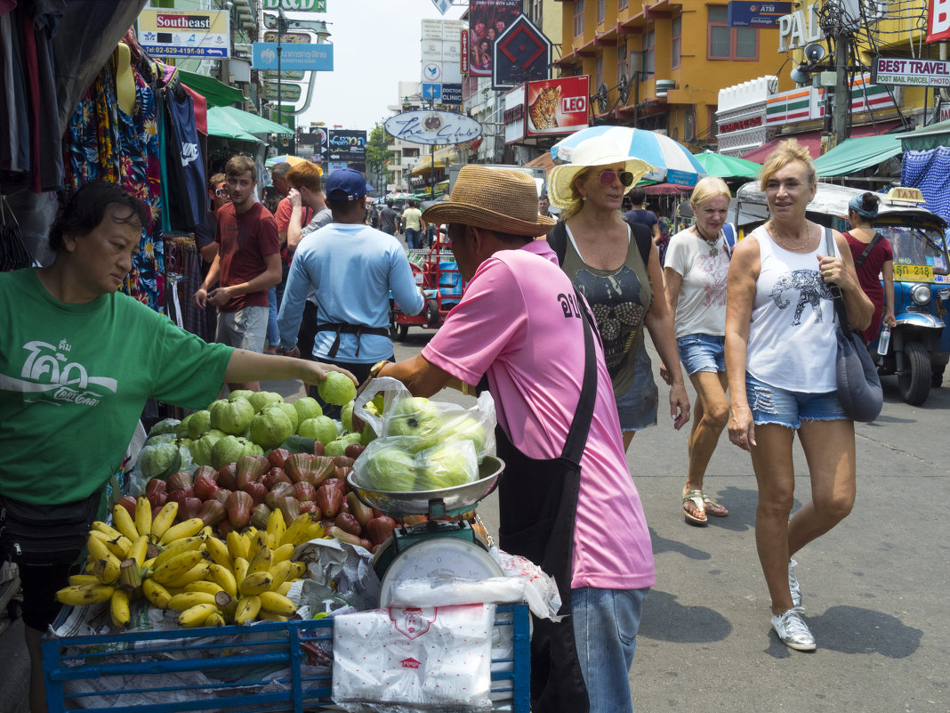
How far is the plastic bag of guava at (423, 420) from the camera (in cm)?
241.4
